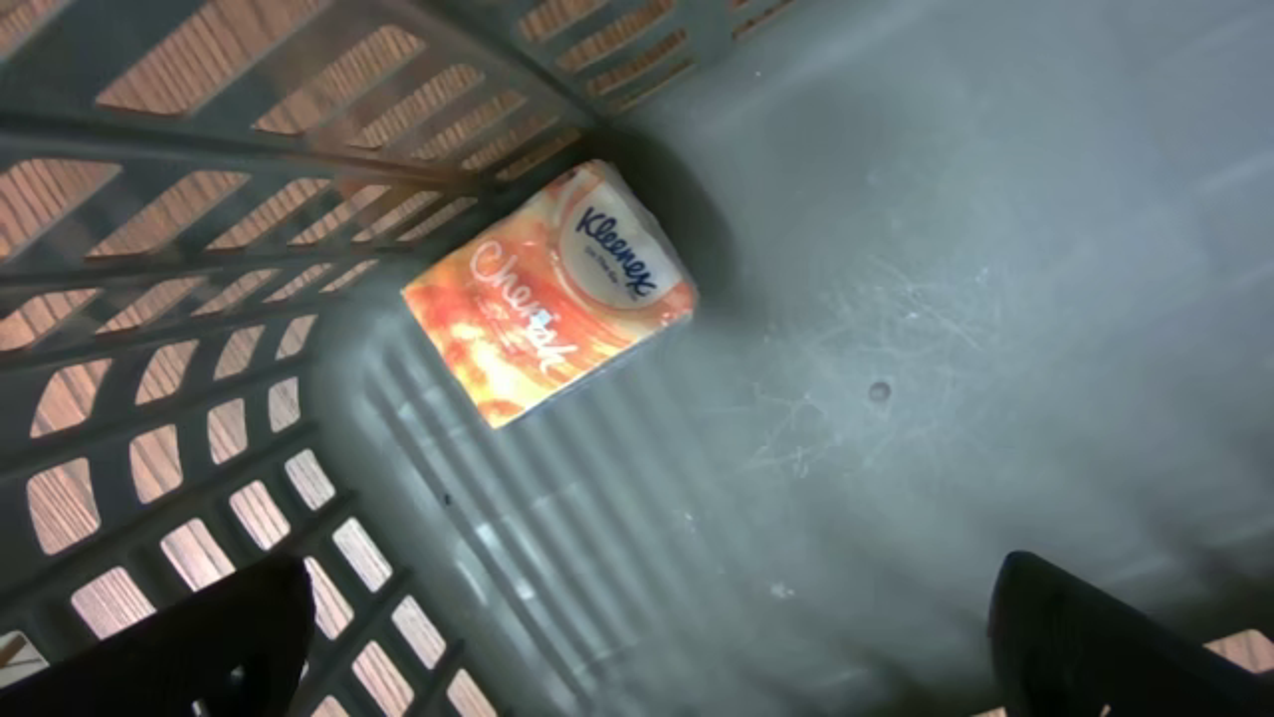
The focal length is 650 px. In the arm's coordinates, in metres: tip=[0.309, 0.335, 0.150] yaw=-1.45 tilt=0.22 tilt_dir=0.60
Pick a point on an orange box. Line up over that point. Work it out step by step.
Orange box: pixel (564, 287)
Where the gripper would land: (675, 363)
Gap right in the image: about -0.030 m
Gap up in the image: about 0.030 m
Image right, in the arm's axes = (cos(yaw), sin(yaw)) = (cos(-1.45), sin(-1.45)) = (0.121, -0.993)
Image up, in the arm's axes = (-sin(yaw), cos(yaw)) = (0.993, 0.121)
Move = gap right * image right + gap up * image up = -0.030 * (0.121, -0.993) + 0.030 * (0.993, 0.121) = (0.026, 0.033) m
New position = tip + move = (0.309, 0.335) + (0.026, 0.033) = (0.335, 0.368) m
Distance to move = sqrt(0.026^2 + 0.033^2) = 0.042 m
Lined up before the move (within 0.02 m)? 0.042 >= 0.02, so no
